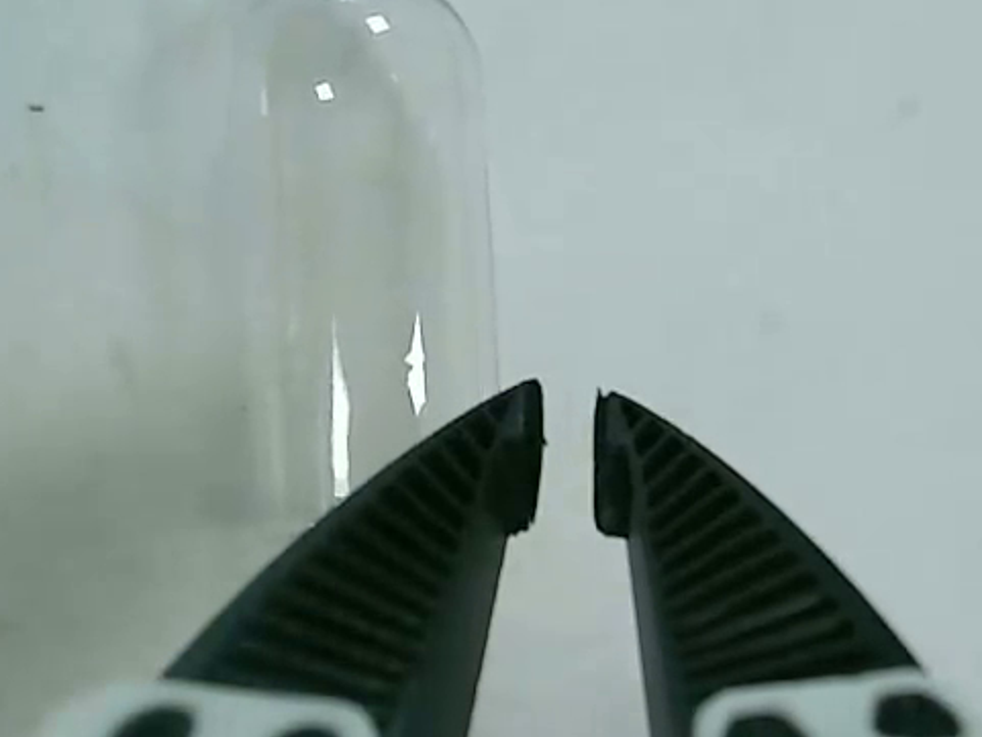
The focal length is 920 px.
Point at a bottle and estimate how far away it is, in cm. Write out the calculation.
Location: (362, 229)
Opposite edges: (235, 205), (487, 189)
Span in pixels = sqrt((487 - 235)**2 + (205 - 189)**2) = 253 px
True span ~ 5.1 cm
Distance from the camera = focal length * true span / span in pixels = 920 * 5.1 / 253 = 18.5 cm
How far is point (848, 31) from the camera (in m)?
0.251
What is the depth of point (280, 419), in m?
0.179
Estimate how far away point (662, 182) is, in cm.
22.0
